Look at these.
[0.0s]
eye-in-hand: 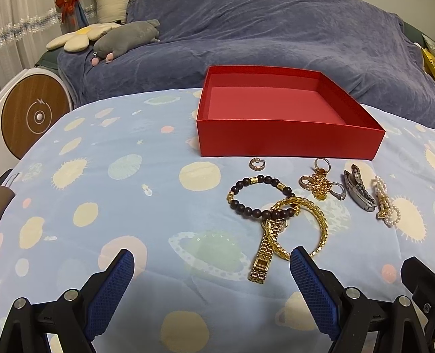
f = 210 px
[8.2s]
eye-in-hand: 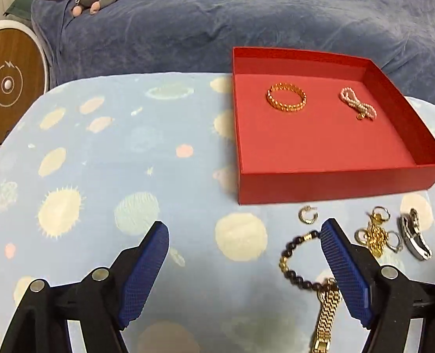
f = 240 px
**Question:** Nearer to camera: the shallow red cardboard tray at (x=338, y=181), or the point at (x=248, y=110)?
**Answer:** The shallow red cardboard tray at (x=338, y=181)

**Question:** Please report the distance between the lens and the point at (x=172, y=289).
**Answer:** ~18.1 cm

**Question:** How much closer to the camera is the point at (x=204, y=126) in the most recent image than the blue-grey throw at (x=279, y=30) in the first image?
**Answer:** 62.5 cm

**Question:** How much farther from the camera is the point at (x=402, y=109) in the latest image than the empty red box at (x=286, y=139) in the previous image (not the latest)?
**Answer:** 3.5 cm

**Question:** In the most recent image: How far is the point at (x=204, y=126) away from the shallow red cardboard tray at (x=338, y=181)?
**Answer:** ~17.2 cm

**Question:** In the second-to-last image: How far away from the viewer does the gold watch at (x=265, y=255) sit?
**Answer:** ~15.1 cm

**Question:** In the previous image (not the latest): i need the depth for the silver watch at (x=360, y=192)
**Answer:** ~18.3 cm

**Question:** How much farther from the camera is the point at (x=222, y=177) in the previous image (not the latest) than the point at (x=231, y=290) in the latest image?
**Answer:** 4.2 cm

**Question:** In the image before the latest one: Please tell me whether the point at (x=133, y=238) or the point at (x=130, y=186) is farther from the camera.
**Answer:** The point at (x=130, y=186)

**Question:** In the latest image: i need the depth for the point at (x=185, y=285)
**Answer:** ~18.3 cm

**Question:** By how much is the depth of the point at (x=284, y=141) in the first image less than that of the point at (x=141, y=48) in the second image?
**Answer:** 54.2 cm

